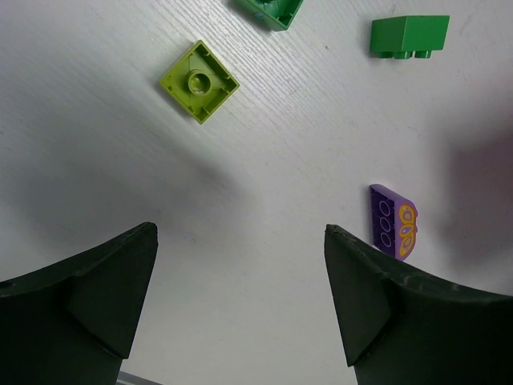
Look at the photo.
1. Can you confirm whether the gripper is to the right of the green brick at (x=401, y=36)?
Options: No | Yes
No
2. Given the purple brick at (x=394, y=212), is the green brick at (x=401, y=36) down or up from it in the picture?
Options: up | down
up
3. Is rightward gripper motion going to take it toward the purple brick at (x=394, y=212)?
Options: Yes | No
Yes
